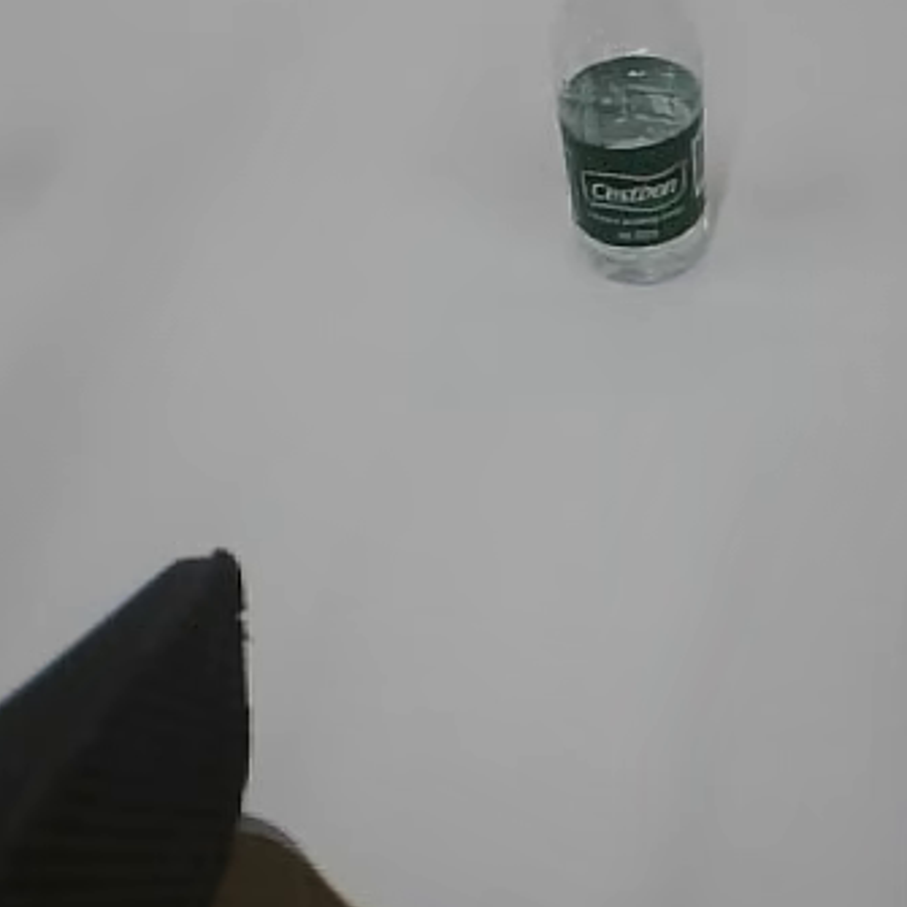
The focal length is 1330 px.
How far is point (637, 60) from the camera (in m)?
0.501
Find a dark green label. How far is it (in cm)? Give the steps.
Pixel: (637, 193)
Edge pixels: (572, 191), (701, 178)
Size in the image = sqrt((701 - 572)^2 + (191 - 178)^2) = 130 px
Real size ≈ 5.3 cm
Depth = focal length * real size / size in the image = 1330 * 5.3 / 130 = 54.2 cm
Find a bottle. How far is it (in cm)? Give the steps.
Pixel: (626, 50)
Edge pixels: (559, 80), (699, 71)
Size in the image = sqrt((699 - 559)^2 + (80 - 71)^2) = 140 px
Real size ≈ 5.5 cm
Depth = focal length * real size / size in the image = 1330 * 5.5 / 140 = 52.2 cm
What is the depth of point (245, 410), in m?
0.540
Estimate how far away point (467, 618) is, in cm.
46.2
